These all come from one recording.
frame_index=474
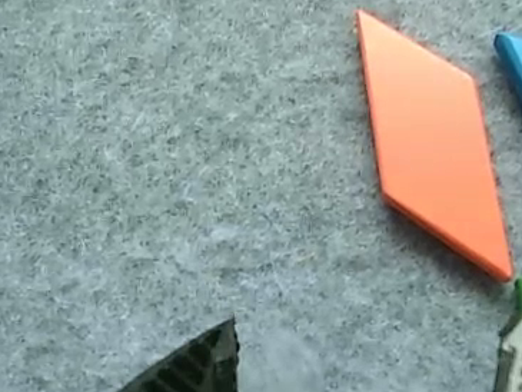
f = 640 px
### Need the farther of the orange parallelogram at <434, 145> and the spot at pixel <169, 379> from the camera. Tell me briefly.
It's the orange parallelogram at <434, 145>.

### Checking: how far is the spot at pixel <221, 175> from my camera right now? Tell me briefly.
It's 0.17 m away.

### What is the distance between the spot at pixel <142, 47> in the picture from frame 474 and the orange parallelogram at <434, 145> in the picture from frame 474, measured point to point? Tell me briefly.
Roughly 0.09 m in a straight line.

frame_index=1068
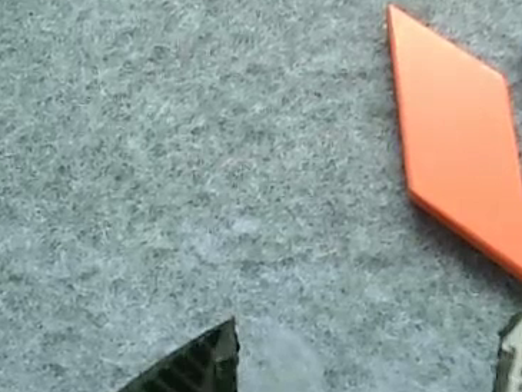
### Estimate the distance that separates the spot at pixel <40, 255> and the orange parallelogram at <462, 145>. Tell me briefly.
Approximately 0.11 m.

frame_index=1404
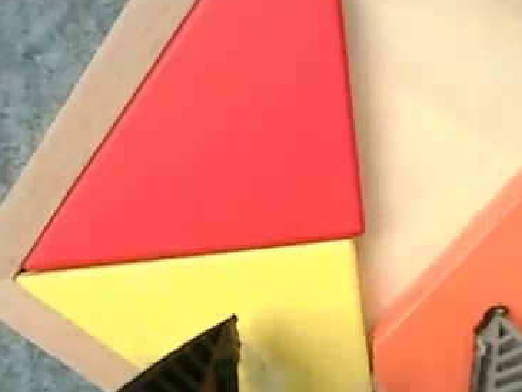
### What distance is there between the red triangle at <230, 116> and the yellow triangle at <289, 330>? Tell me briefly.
Straight line: 0.04 m.

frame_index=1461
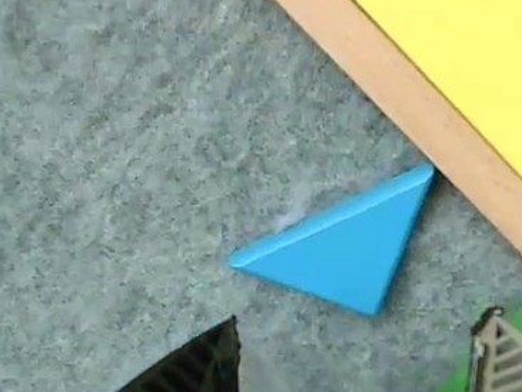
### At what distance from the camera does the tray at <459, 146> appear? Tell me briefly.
I'd say 0.12 m.

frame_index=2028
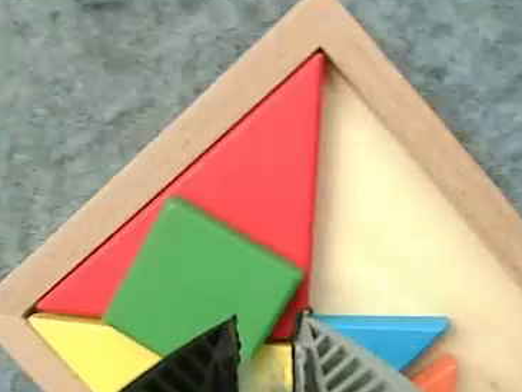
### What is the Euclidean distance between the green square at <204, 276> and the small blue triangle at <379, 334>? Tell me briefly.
Best guess: 0.04 m.

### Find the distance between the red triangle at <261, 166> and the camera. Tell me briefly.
About 0.15 m.

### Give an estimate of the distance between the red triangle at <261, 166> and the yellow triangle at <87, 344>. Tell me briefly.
About 0.06 m.

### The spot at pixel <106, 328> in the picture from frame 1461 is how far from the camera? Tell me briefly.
The camera is 0.16 m from the spot at pixel <106, 328> in the picture from frame 1461.

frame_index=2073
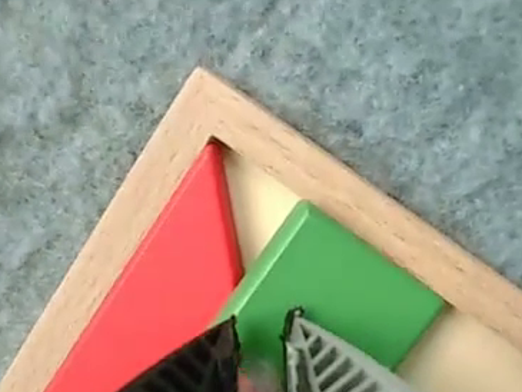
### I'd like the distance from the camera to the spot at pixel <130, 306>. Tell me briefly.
Its depth is about 0.13 m.

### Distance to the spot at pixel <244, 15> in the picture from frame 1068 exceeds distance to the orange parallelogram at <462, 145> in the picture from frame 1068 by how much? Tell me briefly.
by 0.03 m

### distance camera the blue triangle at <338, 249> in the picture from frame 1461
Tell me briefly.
It's roughly 0.13 m from the lens.

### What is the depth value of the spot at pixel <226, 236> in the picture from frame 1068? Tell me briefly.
It's roughly 0.16 m from the lens.

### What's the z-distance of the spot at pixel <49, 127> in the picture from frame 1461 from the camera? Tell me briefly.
About 0.15 m from the camera.

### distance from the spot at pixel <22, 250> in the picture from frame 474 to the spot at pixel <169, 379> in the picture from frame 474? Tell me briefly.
Roughly 0.08 m in a straight line.

